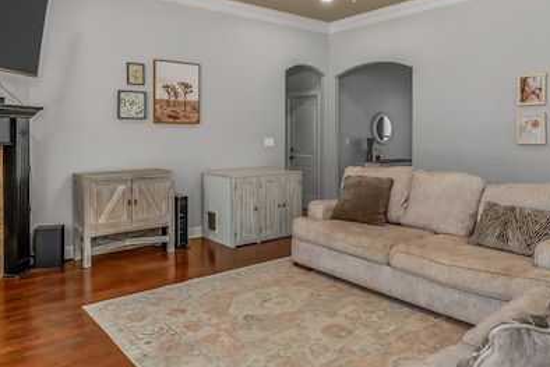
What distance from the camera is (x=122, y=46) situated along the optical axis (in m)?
4.75

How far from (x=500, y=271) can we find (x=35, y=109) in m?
3.93

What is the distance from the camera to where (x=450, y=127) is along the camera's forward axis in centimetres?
529

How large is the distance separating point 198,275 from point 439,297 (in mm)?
2118

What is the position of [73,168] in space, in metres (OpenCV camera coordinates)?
(-2.11, -0.17, 4.56)

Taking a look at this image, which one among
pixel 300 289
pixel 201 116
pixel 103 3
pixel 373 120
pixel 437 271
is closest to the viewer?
pixel 437 271

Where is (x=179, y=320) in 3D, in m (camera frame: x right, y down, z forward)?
(-0.68, 0.96, 3.17)

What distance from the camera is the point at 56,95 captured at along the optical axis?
14.4ft

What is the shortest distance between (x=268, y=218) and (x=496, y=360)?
4392 millimetres

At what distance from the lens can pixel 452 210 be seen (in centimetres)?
373

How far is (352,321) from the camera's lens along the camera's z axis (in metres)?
3.13

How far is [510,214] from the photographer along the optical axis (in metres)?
3.27

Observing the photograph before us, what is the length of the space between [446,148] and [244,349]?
3.76 metres

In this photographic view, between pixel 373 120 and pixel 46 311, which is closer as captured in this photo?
pixel 46 311

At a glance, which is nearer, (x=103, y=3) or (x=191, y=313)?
(x=191, y=313)

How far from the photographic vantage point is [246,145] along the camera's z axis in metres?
5.98

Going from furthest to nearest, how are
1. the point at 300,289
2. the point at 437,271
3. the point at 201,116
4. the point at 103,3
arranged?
the point at 201,116 → the point at 103,3 → the point at 300,289 → the point at 437,271

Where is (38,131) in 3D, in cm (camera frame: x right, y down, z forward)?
(-235, -52, 431)

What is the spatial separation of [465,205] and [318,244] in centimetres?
131

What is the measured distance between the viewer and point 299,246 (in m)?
4.25

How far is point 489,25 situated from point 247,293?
394cm

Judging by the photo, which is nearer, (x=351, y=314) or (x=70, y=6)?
(x=351, y=314)

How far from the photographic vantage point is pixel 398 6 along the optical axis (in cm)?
560
